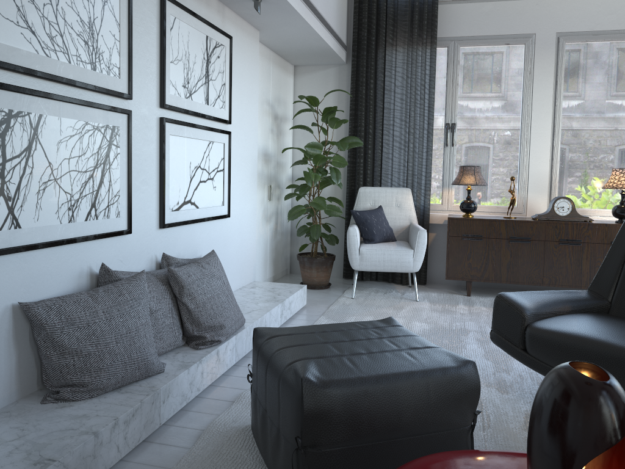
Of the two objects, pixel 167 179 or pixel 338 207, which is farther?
pixel 338 207

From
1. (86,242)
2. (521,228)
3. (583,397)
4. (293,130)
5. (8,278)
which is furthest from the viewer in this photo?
(293,130)

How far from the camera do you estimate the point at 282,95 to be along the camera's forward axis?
4.60 m

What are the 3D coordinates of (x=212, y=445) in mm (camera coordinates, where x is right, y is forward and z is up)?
(-331, 1782, -766)

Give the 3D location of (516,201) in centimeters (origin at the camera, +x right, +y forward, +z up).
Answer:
(169, 449, 10)

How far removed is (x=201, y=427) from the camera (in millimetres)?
1924

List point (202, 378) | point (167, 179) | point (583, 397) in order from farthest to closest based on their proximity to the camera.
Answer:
point (167, 179) → point (202, 378) → point (583, 397)

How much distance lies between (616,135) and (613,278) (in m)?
2.41

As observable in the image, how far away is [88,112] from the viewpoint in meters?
2.01

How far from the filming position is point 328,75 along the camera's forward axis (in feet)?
15.8

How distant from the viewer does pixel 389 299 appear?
4.00 metres

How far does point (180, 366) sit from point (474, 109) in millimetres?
3399

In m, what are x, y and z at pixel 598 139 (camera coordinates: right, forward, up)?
(2.28, 4.30, 0.58)

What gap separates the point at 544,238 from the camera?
3.97 metres

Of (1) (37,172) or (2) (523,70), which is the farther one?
(2) (523,70)

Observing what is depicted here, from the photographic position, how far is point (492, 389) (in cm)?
231

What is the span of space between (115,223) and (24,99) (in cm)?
64

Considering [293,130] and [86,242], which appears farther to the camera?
[293,130]

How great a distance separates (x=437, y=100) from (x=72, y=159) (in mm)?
3372

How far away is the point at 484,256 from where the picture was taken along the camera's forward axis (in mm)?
4083

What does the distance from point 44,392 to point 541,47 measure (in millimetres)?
4202

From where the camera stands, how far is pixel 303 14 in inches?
133

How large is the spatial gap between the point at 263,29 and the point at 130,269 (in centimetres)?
206
